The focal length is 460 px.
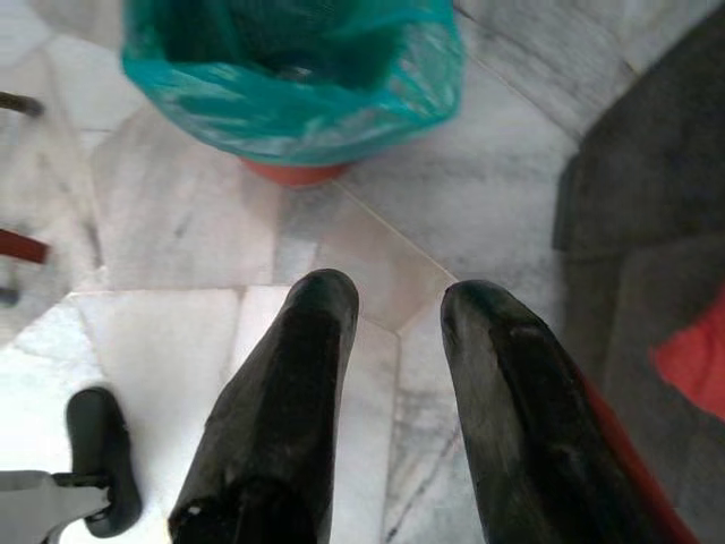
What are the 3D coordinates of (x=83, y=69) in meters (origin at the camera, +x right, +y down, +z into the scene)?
(-0.409, -0.291, 0.662)

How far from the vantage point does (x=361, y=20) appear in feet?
1.560

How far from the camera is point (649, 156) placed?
17.98 inches

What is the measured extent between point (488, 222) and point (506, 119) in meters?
0.165

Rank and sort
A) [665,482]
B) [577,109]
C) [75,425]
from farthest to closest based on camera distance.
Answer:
[577,109] → [75,425] → [665,482]

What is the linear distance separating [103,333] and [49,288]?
0.326 feet

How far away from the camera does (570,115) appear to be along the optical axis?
2.324 ft

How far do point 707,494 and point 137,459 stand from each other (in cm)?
63.6

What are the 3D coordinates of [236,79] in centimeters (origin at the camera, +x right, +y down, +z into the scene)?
(-11.1, -16.6, 39.8)

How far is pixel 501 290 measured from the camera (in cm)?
8.8

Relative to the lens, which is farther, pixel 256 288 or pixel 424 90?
pixel 256 288

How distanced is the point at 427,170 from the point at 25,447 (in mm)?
681

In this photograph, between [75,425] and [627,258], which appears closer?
[627,258]

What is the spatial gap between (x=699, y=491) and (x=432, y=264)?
41.3 centimetres

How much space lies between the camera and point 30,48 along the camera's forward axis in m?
0.661

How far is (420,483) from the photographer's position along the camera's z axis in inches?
25.66

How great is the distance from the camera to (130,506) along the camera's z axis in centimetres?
59.3

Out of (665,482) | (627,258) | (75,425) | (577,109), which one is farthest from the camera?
(577,109)

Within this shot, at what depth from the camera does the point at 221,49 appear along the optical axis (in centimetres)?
51.4

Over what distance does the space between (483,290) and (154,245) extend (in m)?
0.645

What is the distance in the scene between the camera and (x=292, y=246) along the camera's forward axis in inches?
26.04

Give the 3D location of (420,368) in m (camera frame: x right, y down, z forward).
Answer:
(0.084, 0.146, 0.663)

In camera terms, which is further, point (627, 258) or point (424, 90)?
point (627, 258)
